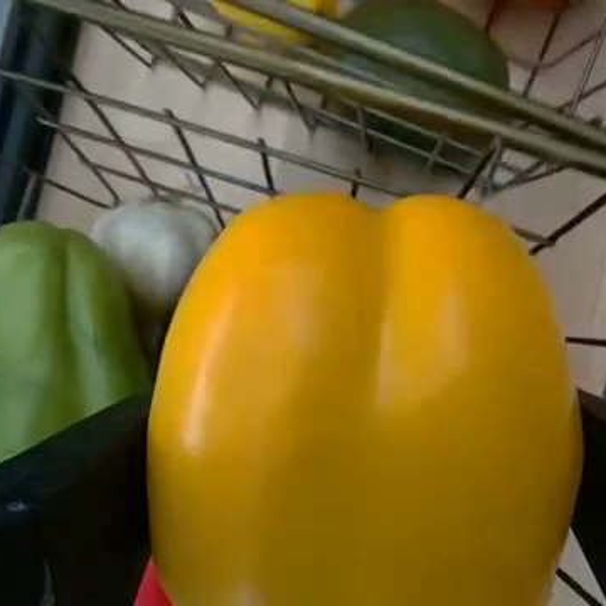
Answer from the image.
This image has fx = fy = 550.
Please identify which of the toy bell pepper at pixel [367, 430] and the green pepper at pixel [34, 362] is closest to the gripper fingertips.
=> The toy bell pepper.
